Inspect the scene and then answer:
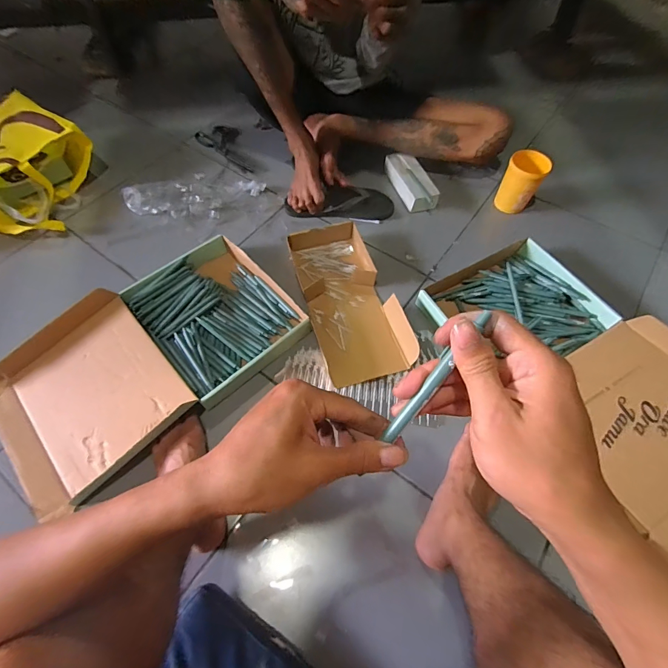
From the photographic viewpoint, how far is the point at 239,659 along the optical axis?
478 millimetres

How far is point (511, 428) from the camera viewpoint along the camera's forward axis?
21.4cm

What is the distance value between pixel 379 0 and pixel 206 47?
1307 millimetres

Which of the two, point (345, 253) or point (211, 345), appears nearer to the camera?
point (211, 345)

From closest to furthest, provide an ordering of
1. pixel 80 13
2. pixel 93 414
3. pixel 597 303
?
pixel 93 414 → pixel 597 303 → pixel 80 13

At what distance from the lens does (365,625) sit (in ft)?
1.813

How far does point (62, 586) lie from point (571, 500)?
0.297 metres

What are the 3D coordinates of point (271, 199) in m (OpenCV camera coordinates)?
(-0.162, -0.346, 0.957)

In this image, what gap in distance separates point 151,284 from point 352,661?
729 mm

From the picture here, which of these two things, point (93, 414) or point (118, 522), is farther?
point (93, 414)

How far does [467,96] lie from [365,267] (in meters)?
0.901

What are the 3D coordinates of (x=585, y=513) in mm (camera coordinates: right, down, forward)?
(129, 93, 202)

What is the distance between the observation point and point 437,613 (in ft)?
1.788

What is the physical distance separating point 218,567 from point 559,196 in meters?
1.198

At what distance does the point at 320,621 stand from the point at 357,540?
120mm

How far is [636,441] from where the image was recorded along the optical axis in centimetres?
61.9

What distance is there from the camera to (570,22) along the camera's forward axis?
4.228 ft

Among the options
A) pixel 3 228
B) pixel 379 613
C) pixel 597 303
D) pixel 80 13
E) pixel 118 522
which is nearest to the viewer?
pixel 118 522

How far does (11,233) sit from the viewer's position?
850 mm

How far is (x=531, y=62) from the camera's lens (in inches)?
55.09

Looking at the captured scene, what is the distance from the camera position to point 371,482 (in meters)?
0.635

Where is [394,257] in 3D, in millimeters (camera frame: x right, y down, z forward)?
(137, -177, 869)

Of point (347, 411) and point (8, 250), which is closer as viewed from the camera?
point (347, 411)
